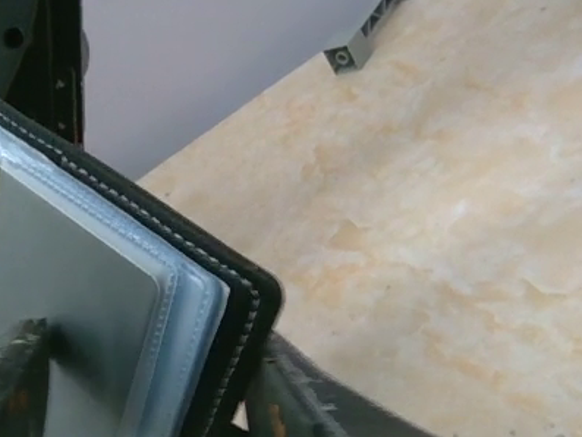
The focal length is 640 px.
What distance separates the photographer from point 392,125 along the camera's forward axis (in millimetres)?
568

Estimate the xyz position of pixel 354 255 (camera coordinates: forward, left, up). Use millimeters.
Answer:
(467, -42, -27)

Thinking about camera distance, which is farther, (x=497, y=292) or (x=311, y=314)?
(x=311, y=314)

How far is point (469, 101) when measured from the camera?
0.54m

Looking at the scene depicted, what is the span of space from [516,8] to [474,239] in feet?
0.92

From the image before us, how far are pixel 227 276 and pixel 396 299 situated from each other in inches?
12.49

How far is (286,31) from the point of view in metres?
0.79

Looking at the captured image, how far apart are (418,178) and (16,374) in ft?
1.39

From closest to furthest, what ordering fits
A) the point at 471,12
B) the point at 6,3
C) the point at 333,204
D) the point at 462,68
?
1. the point at 6,3
2. the point at 333,204
3. the point at 462,68
4. the point at 471,12

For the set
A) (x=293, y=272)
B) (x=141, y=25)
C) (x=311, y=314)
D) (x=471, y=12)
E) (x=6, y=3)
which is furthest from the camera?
(x=141, y=25)

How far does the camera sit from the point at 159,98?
77.9cm

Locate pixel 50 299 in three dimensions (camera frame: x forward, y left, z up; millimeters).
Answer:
(132, 53, -18)

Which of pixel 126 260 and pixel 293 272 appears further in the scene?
pixel 293 272

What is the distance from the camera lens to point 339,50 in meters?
0.67

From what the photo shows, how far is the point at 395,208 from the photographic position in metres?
0.48

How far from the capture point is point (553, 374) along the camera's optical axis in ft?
1.09

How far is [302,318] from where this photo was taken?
0.44m

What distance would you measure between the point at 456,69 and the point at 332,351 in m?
0.29

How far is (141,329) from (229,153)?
0.58m

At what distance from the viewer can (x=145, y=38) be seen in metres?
0.74

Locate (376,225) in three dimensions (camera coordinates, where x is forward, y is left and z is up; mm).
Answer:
(479, -58, -5)

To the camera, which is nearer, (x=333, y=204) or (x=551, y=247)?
(x=551, y=247)

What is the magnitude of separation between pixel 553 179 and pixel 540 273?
0.08 meters
